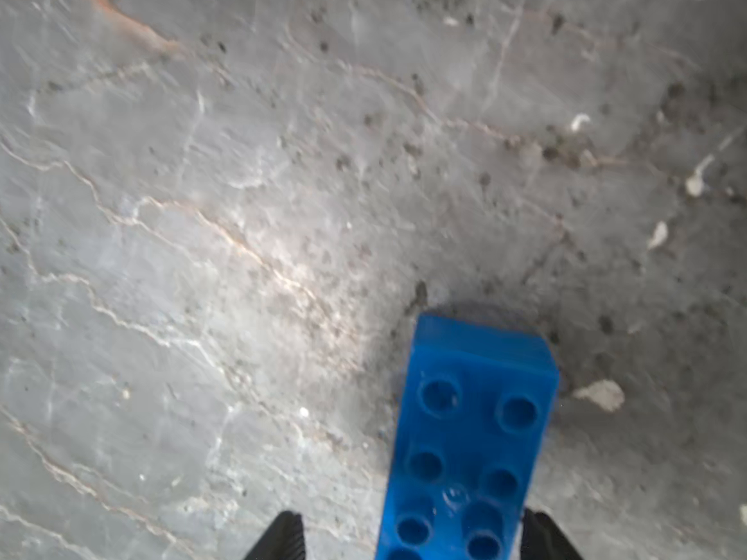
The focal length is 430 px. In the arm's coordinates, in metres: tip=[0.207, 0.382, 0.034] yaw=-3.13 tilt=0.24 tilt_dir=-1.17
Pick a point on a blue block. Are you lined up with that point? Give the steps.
Blue block: pixel (481, 373)
Spot straight below the gripper: (422, 523)
Offset right in the image ~ 0.012 m
Offset up in the image ~ 0.034 m
Image right, in the arm's axes = (cos(yaw), sin(yaw)) = (cos(-3.13), sin(-3.13)) = (-1.000, -0.012)
Image up, in the arm's axes = (-sin(yaw), cos(yaw)) = (0.012, -1.000)
Move = offset right * image right + offset up * image up = 0.012 * (-1.000, -0.012) + 0.034 * (0.012, -1.000) = (-0.012, -0.034) m
Target = tip + move = (0.207, 0.382) + (-0.012, -0.034) = (0.195, 0.348) m
Distance to move = sqrt((-0.012)**2 + (-0.034)**2) = 0.036 m
Lined up (within 0.02 m)? 0.036 >= 0.02, so no
